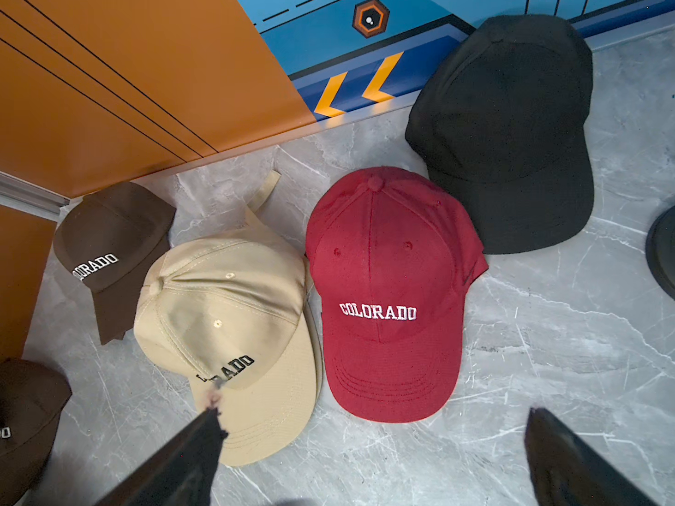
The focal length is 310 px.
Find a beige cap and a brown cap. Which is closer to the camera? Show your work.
Beige cap: pixel (221, 324), depth ≈ 33.7 cm
Brown cap: pixel (110, 238), depth ≈ 46.4 cm
Compare the depths: 33.7 < 46.4
Closer to the camera: beige cap
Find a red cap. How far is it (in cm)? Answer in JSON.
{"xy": [393, 246], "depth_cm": 28.4}
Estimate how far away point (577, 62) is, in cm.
30.7
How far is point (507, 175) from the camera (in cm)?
35.2
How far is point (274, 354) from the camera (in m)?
0.371
